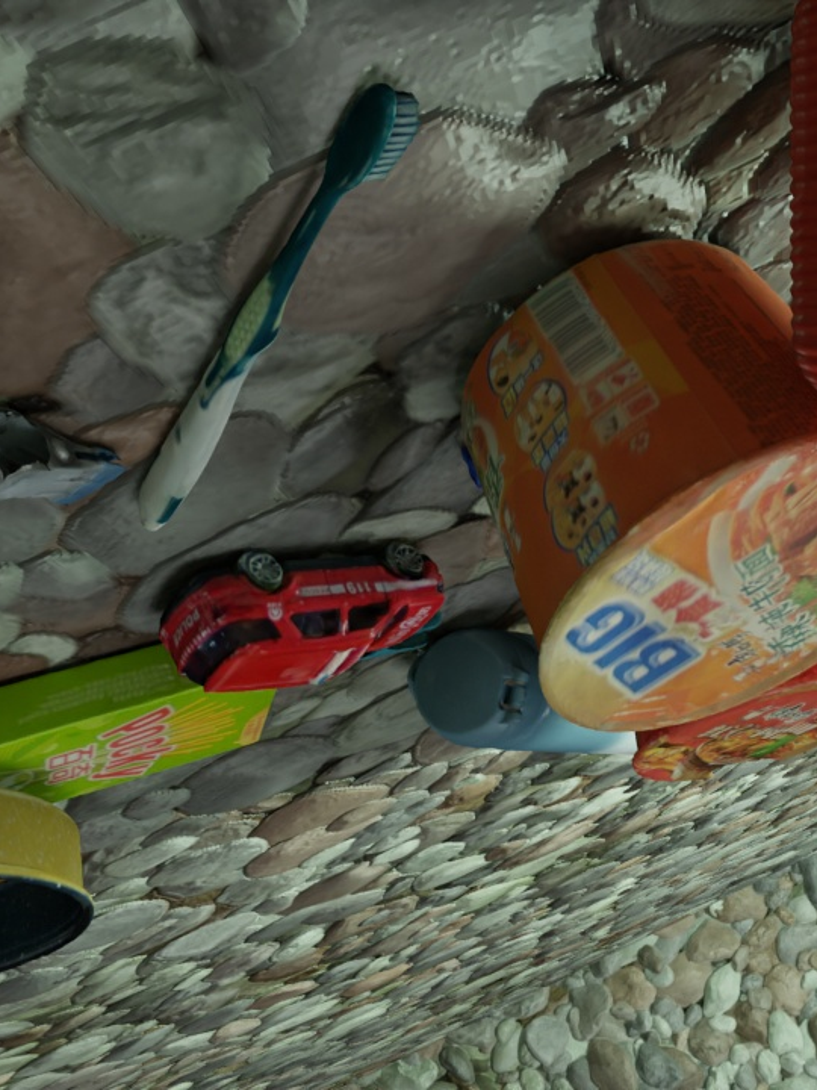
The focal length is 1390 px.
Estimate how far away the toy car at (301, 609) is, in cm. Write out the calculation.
Edges: (160, 625), (444, 602)
True size ~ 11.5 cm
Size in pixels = sqrt((444 - 160)**2 + (625 - 602)**2) = 285 px
Distance = focal length * true size / size in pixels = 1390 * 11.5 / 285 = 56.1 cm
